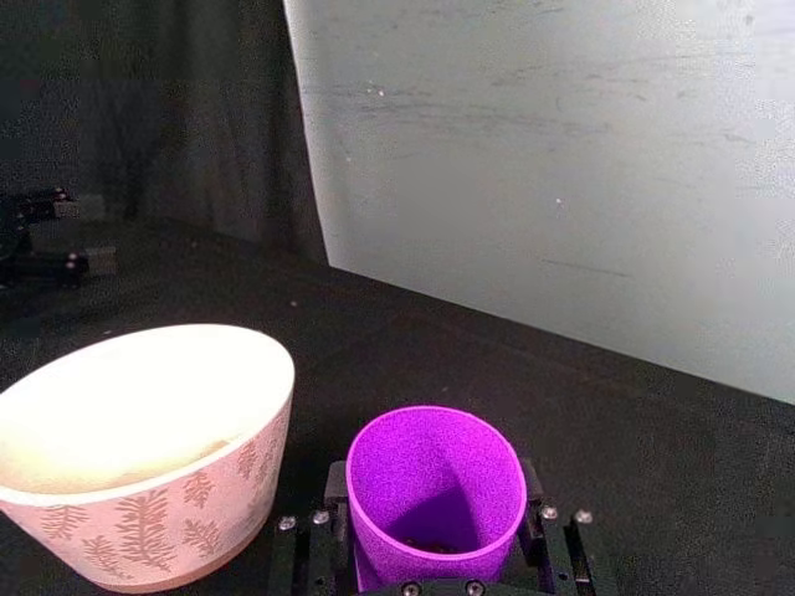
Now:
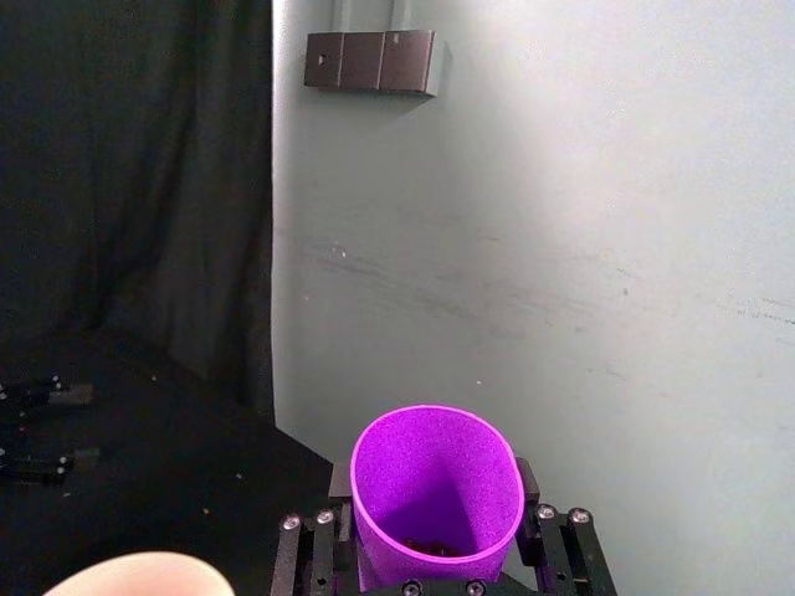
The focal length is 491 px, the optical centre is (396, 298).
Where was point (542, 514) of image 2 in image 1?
on the gripper
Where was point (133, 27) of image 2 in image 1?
out of view
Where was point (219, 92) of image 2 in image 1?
out of view
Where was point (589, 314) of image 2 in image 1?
[695, 69]
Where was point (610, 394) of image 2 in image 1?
[730, 167]
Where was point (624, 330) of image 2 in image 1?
[746, 76]
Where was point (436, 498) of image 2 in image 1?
moved
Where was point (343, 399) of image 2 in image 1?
[405, 262]
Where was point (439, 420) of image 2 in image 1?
moved
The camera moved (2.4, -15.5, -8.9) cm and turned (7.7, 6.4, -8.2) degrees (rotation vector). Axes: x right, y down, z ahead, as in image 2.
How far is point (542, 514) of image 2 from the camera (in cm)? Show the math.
In image 1: it moves with the camera, so can't triangulate
Depth by eye ≈ 13.7 cm
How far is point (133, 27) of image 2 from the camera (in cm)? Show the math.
In image 1: out of view, so can't triangulate
Depth by eye ≈ 77.2 cm
